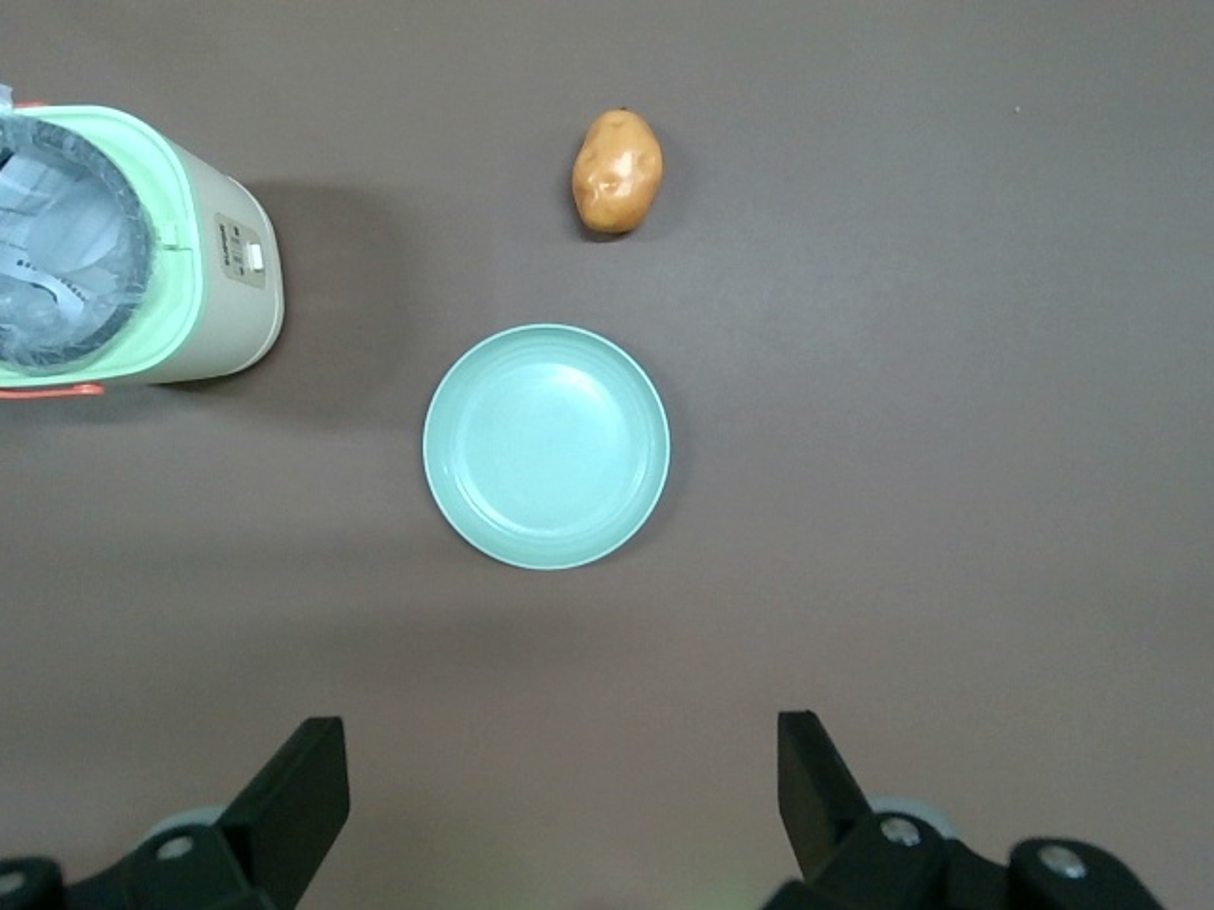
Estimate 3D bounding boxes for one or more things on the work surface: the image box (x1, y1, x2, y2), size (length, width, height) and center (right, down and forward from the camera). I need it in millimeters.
turquoise plate: [423, 324, 670, 569]; [194, 193, 18]; [-48, -6, 606] mm

